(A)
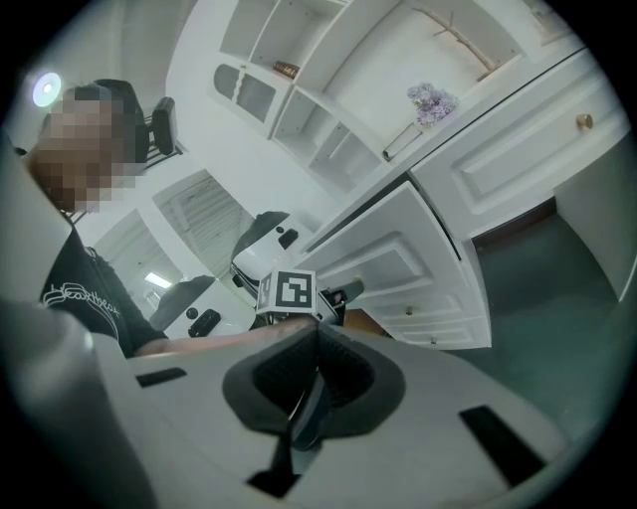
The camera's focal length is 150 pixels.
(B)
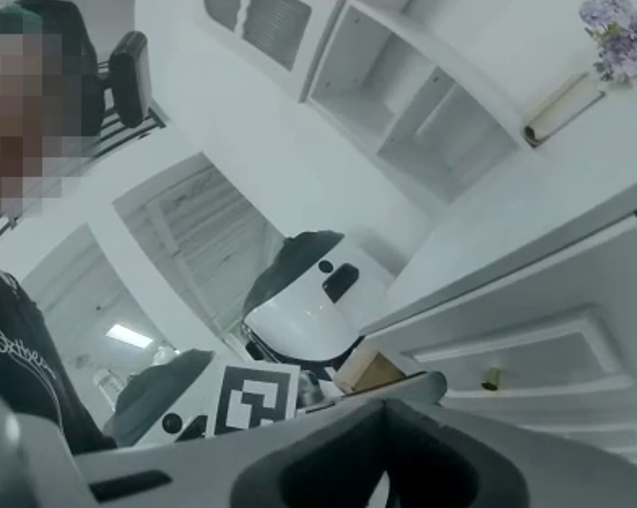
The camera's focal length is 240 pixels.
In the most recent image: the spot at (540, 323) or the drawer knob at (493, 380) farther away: The drawer knob at (493, 380)
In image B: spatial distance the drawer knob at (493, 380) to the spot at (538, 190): 0.216m
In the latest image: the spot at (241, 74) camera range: 1.166m
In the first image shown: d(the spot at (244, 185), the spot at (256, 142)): 0.518m
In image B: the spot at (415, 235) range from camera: 0.972m
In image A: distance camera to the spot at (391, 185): 0.228m
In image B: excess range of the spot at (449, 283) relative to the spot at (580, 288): 0.098m
